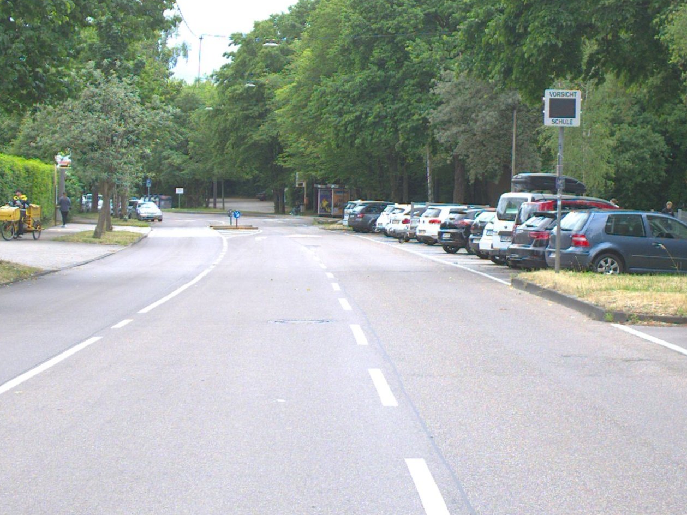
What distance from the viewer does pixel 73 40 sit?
3484 cm

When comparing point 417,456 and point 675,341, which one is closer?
point 417,456

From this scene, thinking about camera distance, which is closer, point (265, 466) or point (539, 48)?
point (265, 466)

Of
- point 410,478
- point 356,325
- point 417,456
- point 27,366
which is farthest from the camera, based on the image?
point 356,325

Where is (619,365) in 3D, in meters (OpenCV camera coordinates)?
(2.64, 1.03, 17.94)

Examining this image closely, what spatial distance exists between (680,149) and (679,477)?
6832 cm

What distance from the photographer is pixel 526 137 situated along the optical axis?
77.0 metres

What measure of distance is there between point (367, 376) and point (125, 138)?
50.9 metres

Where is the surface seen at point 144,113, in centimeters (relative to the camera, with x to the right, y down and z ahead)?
(-702, -505, 6583)

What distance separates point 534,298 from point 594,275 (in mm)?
2686

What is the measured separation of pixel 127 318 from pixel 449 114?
180 feet

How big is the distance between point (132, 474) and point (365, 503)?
1695mm

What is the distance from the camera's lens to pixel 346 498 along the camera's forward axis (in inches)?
384

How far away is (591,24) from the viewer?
124 ft

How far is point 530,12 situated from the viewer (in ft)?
131

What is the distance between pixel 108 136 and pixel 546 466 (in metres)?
53.6

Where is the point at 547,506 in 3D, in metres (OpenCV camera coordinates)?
(1.04, 1.26, 9.58)

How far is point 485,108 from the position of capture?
254 feet

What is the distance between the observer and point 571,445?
38.8 feet

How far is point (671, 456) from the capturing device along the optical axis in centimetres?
1163

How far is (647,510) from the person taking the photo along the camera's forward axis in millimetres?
9409

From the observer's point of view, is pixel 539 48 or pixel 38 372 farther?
pixel 539 48

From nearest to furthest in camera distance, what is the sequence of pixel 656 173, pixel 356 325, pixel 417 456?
pixel 417 456 → pixel 356 325 → pixel 656 173
